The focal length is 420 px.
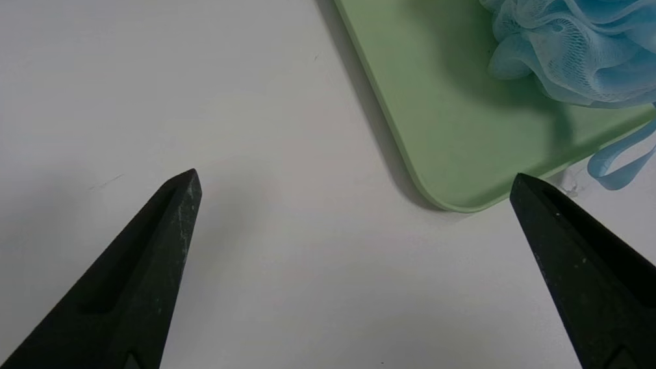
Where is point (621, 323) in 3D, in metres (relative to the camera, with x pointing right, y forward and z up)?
(0.055, 0.078, -0.026)

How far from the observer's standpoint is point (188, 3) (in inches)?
9.13

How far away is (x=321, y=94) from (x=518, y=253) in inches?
6.11

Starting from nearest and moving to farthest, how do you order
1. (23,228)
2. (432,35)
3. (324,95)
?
(23,228)
(324,95)
(432,35)

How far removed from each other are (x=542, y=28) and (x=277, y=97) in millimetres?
143

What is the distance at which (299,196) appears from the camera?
23.1 cm

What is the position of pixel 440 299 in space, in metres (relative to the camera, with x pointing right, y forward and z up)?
(0.066, 0.242, -0.067)

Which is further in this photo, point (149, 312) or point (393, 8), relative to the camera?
point (393, 8)

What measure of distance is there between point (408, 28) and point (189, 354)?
223 millimetres

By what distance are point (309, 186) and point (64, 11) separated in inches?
6.13

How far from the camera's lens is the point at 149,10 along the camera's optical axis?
0.226 m

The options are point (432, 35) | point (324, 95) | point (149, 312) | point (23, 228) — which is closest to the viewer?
point (149, 312)

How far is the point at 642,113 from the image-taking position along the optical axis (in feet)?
0.970

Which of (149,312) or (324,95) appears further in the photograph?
(324,95)

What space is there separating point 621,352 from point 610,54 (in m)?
0.175

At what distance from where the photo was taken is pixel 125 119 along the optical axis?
0.215m

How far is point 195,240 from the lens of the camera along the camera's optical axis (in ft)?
0.706

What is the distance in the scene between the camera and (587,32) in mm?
198

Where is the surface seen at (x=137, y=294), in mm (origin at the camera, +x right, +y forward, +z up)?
(-36, 77, -21)

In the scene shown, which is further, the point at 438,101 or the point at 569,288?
the point at 438,101

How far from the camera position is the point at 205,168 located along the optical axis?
0.725ft

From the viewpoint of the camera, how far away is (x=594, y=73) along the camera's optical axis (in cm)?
21.4

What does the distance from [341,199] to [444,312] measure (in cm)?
9.0
